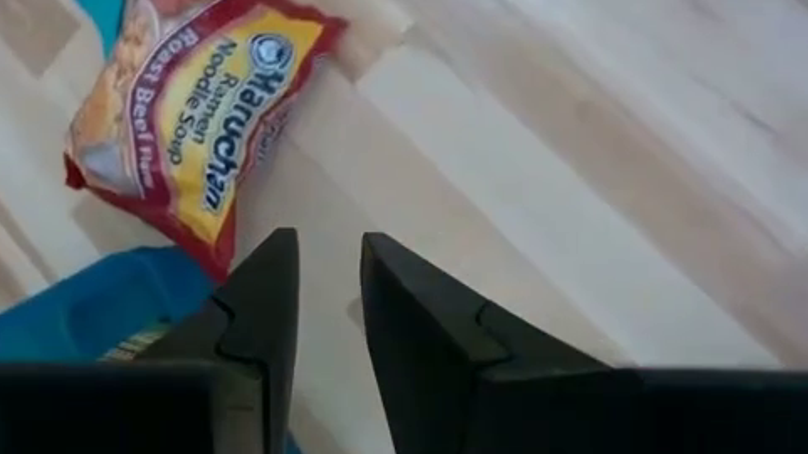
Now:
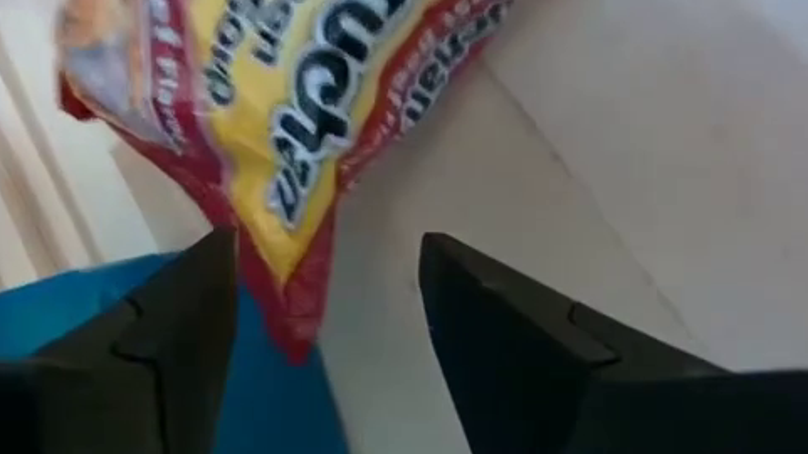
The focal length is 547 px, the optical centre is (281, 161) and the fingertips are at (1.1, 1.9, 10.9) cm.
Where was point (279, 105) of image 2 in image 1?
[206, 160]
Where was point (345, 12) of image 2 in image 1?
[230, 120]
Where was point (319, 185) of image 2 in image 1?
[229, 190]
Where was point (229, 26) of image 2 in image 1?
[179, 129]
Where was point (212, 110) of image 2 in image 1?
[171, 167]
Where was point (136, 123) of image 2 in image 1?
[122, 182]
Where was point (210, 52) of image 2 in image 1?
[170, 142]
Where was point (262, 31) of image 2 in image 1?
[195, 130]
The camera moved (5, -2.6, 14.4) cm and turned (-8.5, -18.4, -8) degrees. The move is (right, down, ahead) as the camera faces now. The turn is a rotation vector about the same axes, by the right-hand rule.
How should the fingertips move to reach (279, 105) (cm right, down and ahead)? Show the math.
Same point in image 1: (206, 160)
Lens distortion: small
With the camera's turn undone = (206, 160) rotated by (8.5, 18.4, 8) degrees = (390, 79)
Parallax in x = 390 − 279 = 111 px
Pixels from centre = 390 − 281 = 109 px
Depth = (focal length × move right − pixels from centre × move ahead) ÷ parallax = (547 × 5 − 109 × 14.4) ÷ 111 = (2735 − 1569.6) ÷ 111 = 1165.4 ÷ 111 = 10.5 cm
Right of the camera = (x − centre x) × depth ÷ focal length = (279 − 281) × 10.5 ÷ 547 = 0.0 cm
Down from the camera = (y − centre y) × depth ÷ focal length = (105 − 161) × 10.5 ÷ 547 = -1.1 cm
Offset = (right, down, depth) − fingertips = (0.0, -1.1, 10.5) − (1.1, 1.9, 10.9) = (-1.1, -3.0, -0.4) cm
If I closed now, would that point be between the fingertips? no
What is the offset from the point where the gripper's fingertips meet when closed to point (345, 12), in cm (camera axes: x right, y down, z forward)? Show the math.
Same point in image 1: (230, 120)
Lens distortion: small
With the camera's turn undone = (230, 120) rotated by (8.5, 18.4, 8) degrees = (421, 40)
Parallax in x = 421 − 345 = 76 px
Pixels from centre = 421 − 281 = 140 px
Depth = (focal length × move right − pixels from centre × move ahead) ÷ parallax = (547 × 5 − 140 × 14.4) ÷ 76 = (2735 − 2016) ÷ 76 = 719 ÷ 76 = 9.5 cm
Right of the camera = (x − centre x) × depth ÷ focal length = (345 − 281) × 9.5 ÷ 547 = 1.1 cm
Down from the camera = (y − centre y) × depth ÷ focal length = (12 − 161) × 9.5 ÷ 547 = -2.6 cm
Offset = (right, down, depth) − fingertips = (1.1, -2.6, 9.5) − (1.1, 1.9, 10.9) = (0.0, -4.5, -1.4) cm
If I closed now, would that point be between the fingertips? no
